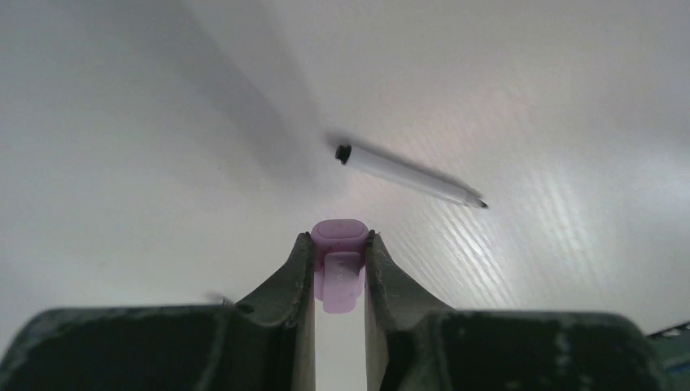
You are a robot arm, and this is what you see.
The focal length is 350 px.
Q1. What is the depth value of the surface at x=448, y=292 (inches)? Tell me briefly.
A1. The surface at x=448, y=292 sits 9.2 in from the camera.

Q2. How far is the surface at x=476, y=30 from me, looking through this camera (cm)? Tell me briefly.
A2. From the lens, the surface at x=476, y=30 is about 13.8 cm away.

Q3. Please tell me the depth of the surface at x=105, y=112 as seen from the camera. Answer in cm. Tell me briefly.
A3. The distance from the camera to the surface at x=105, y=112 is 14.9 cm.

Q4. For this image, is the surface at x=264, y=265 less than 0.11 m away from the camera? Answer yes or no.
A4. no

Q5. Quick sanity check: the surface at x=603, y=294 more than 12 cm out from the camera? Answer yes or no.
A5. yes

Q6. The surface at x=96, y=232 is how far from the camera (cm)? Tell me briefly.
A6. In this image, the depth of the surface at x=96, y=232 is roughly 18.7 cm.

